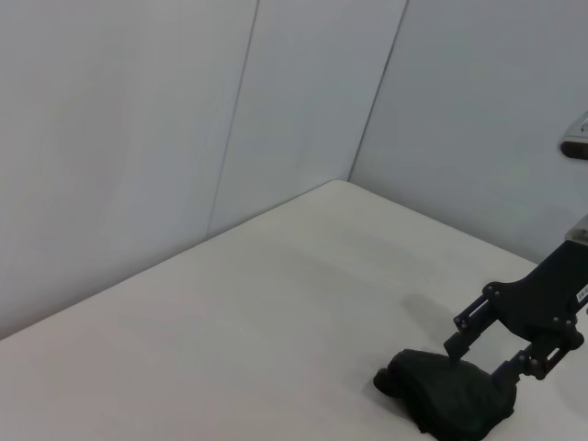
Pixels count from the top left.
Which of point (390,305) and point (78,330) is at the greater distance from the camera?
point (390,305)
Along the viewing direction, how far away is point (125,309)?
49.1 cm
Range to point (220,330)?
49.9 cm
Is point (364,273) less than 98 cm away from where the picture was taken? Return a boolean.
true
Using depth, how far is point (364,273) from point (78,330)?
33.5 cm
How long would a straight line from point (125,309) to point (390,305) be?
28.4 cm
